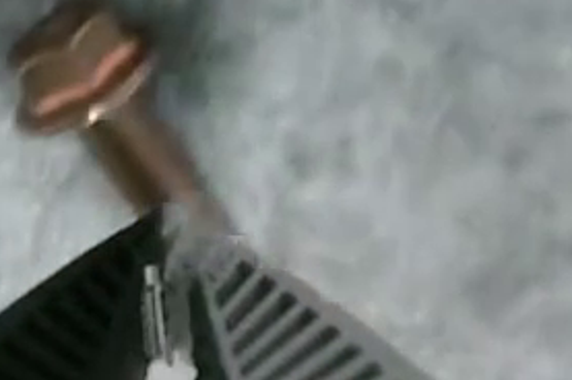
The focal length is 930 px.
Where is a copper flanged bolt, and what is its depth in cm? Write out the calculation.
Pixel: (85, 67)
Edge pixels: (52, 10), (140, 210)
Size in the image = sqrt((140 - 52)^2 + (210 - 10)^2) = 219 px
Actual size: about 3.0 cm
Distance = focal length * actual size / size in the image = 930 * 3.0 / 219 = 12.7 cm
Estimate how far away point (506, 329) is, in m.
0.145
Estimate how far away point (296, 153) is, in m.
0.134
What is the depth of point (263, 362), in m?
0.101
